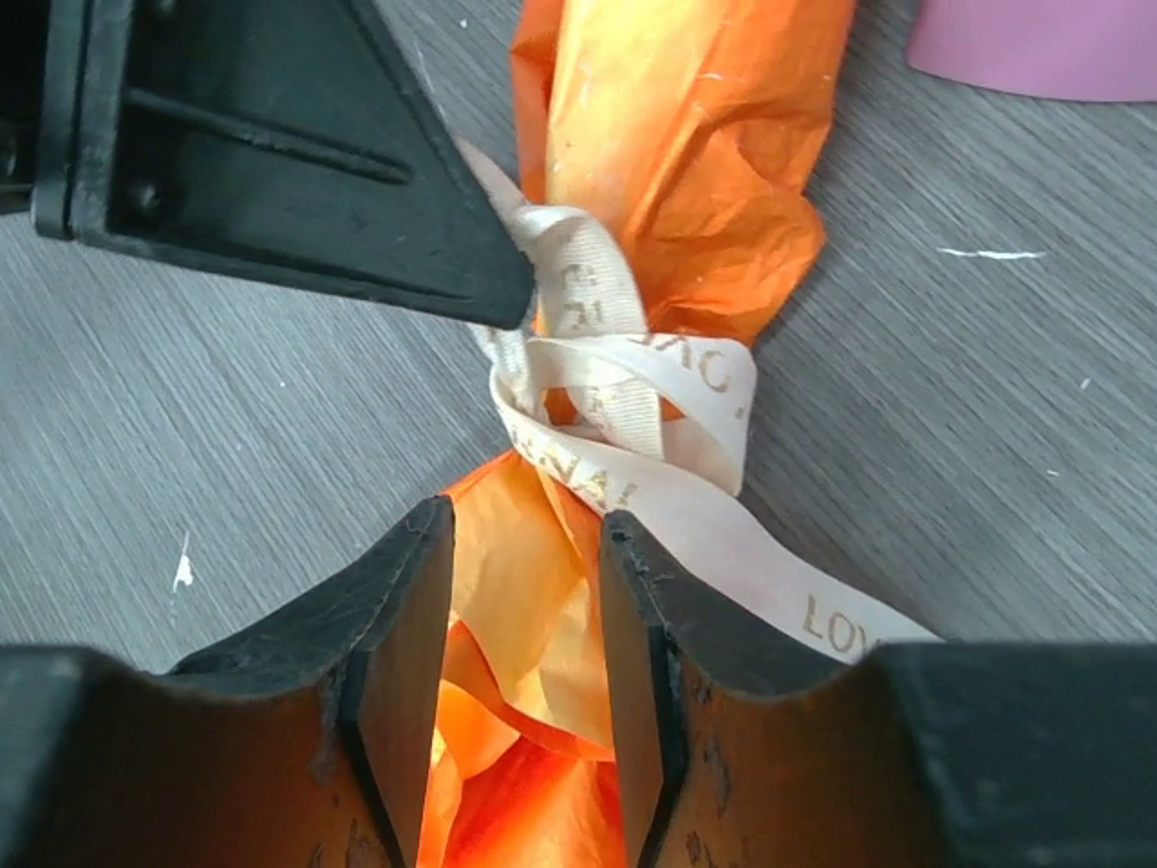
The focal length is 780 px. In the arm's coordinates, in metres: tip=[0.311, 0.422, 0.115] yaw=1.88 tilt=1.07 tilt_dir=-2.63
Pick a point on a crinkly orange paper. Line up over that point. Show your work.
Crinkly orange paper: pixel (689, 163)
Spot straight below the gripper: (560, 529)
Gap right in the image ≈ 0.029 m
Gap up in the image ≈ 0.082 m
Image right, in the arm's axes = (cos(yaw), sin(yaw)) = (cos(1.88), sin(1.88)) = (-0.304, 0.953)
Image up, in the arm's axes = (-sin(yaw), cos(yaw)) = (-0.953, -0.304)
Move = gap right × image right + gap up × image up = 0.029 × (-0.304, 0.953) + 0.082 × (-0.953, -0.304) = (-0.087, 0.003) m
New position = tip + move = (0.311, 0.422) + (-0.087, 0.003) = (0.224, 0.425) m
Distance to move = √((-0.087)² + 0.003²) = 0.087 m
Lined up before the move (within 0.02 m)? 0.087 ≥ 0.02, so no
